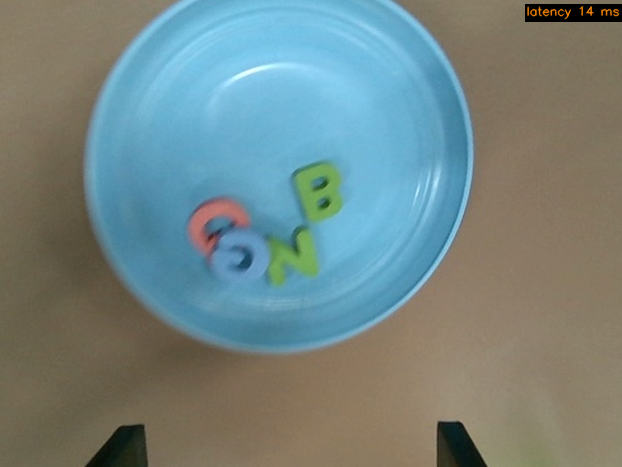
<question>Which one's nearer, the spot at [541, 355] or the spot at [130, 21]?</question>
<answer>Of the spot at [541, 355] and the spot at [130, 21], the camera is closer to the spot at [130, 21].</answer>
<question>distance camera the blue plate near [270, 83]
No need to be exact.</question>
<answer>The distance from the camera to the blue plate near [270, 83] is 25 cm.</answer>
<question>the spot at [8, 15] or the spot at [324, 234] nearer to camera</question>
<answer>Of the spot at [8, 15] and the spot at [324, 234], the camera is closer to the spot at [8, 15].</answer>
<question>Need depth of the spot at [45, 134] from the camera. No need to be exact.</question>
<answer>The depth of the spot at [45, 134] is 24 cm.</answer>
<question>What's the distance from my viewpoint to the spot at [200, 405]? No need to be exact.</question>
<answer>From the viewpoint of this photo, the spot at [200, 405] is 32 cm away.</answer>
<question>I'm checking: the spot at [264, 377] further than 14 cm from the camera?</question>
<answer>Yes.</answer>
